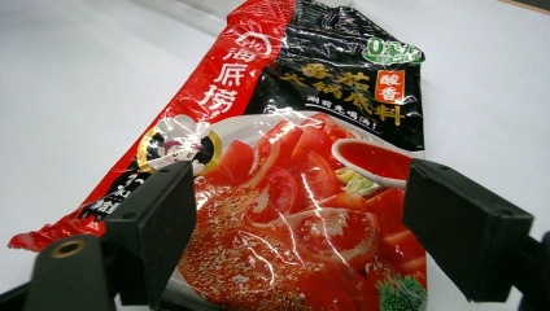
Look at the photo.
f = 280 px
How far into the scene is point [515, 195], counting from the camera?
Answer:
6.4 inches
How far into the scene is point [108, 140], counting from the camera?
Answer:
7.0 inches
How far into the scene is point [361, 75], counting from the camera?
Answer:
7.4 inches
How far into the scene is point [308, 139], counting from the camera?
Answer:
5.2 inches
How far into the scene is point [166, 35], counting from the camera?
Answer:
10.0 inches
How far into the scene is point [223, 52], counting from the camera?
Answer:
7.1 inches
